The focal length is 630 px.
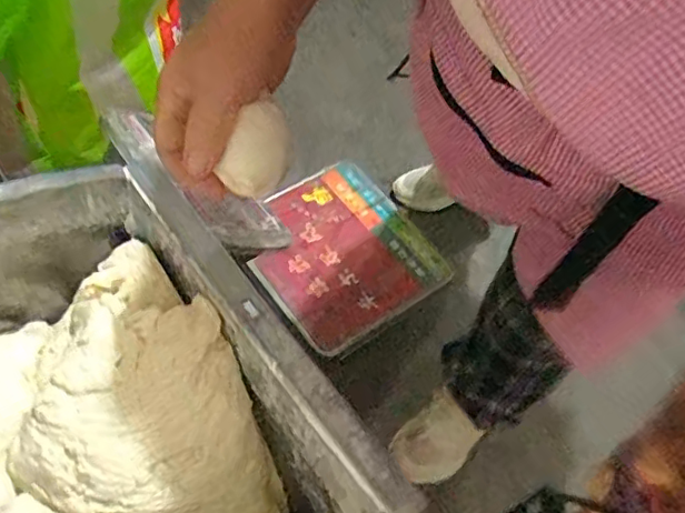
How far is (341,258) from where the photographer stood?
112.3 centimetres

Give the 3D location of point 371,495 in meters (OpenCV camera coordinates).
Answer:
(0.020, 0.166, 0.440)

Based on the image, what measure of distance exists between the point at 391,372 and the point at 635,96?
93.7 cm

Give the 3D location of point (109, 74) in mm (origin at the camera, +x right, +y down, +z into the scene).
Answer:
(-309, -241, 842)

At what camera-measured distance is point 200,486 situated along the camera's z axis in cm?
49.7

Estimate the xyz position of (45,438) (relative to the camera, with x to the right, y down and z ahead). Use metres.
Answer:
(-0.223, 0.136, 0.475)

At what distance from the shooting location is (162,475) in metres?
0.483

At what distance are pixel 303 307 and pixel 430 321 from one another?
0.273 meters

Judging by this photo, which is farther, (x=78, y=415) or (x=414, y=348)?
(x=414, y=348)

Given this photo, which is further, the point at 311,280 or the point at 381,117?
the point at 381,117

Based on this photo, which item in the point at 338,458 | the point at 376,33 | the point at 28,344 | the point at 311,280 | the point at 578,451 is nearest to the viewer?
the point at 338,458

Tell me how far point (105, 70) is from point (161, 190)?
1.110 feet

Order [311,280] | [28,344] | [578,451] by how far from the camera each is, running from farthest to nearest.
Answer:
[311,280]
[578,451]
[28,344]

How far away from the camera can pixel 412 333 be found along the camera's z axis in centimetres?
118.6

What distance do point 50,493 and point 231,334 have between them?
17.7 centimetres

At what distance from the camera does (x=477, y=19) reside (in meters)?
0.316

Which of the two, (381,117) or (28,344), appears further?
(381,117)

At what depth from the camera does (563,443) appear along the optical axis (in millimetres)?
987

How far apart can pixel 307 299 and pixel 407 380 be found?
266 millimetres

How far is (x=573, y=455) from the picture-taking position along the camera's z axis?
0.978 metres

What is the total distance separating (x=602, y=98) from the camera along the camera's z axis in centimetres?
29.4

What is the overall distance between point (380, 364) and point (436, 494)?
0.853 feet

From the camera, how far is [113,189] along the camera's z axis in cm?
59.1
